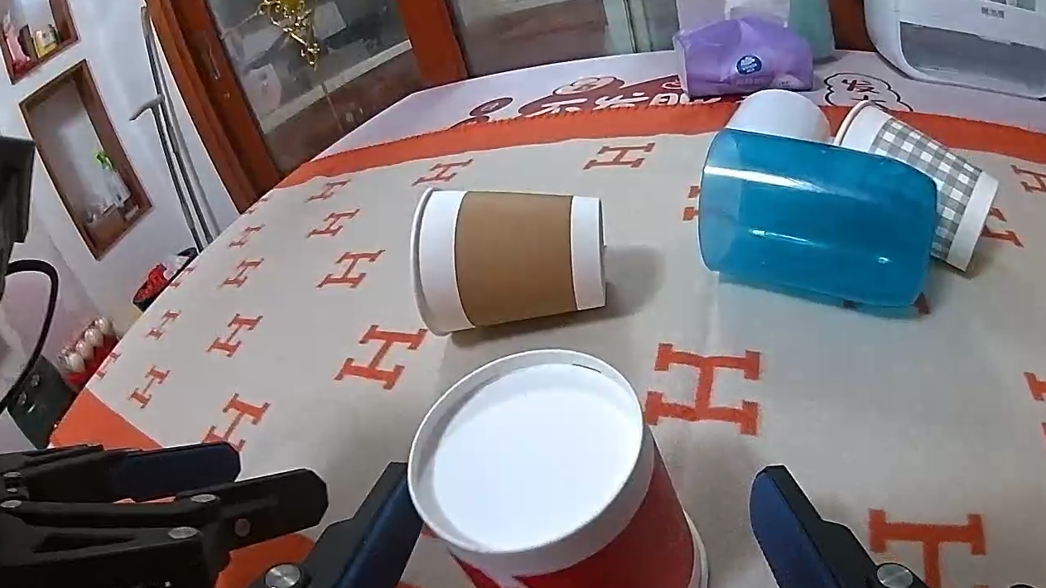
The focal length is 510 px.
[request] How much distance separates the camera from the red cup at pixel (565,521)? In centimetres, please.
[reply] 9.1 centimetres
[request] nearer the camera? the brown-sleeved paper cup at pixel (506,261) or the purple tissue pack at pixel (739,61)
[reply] the brown-sleeved paper cup
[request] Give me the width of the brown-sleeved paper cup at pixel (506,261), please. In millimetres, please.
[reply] 88 millimetres
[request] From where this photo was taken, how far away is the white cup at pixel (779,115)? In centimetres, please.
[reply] 27.2 centimetres
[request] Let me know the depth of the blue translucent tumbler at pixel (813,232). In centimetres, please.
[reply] 20.0 centimetres
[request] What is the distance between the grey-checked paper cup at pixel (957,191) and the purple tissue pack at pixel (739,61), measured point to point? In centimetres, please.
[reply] 33.0 centimetres
